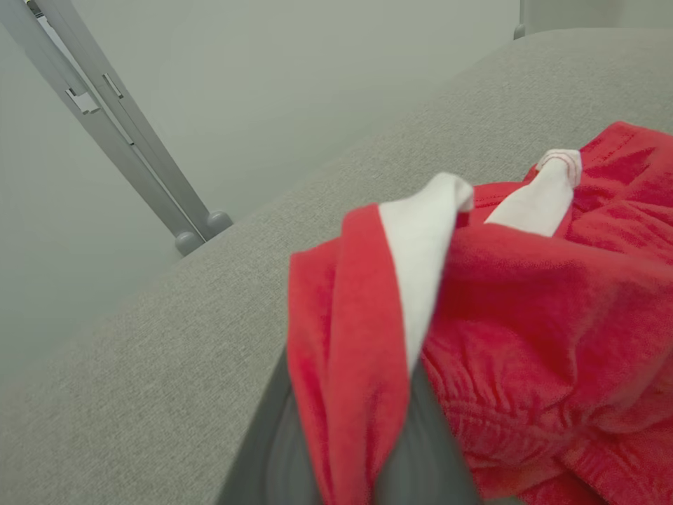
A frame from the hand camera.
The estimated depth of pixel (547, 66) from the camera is 42 cm.
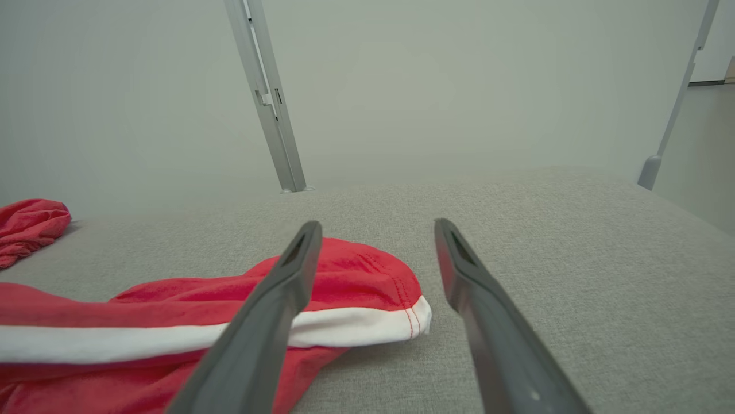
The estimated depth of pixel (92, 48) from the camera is 63 cm.
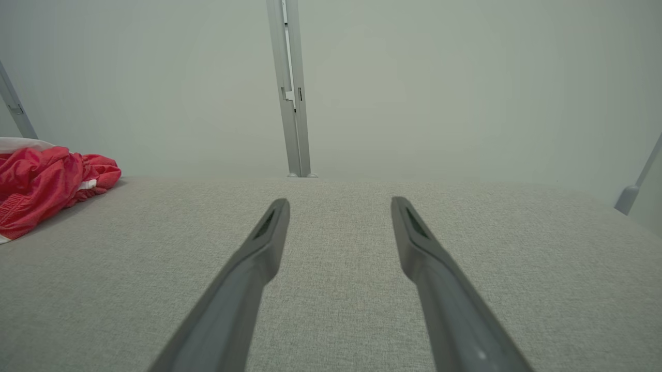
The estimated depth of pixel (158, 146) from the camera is 86 cm.
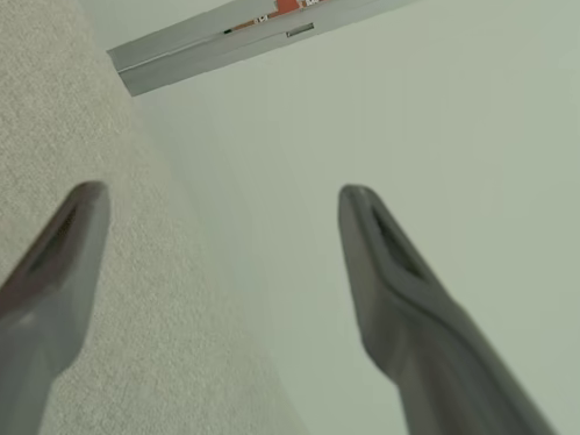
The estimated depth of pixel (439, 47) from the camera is 72 cm.
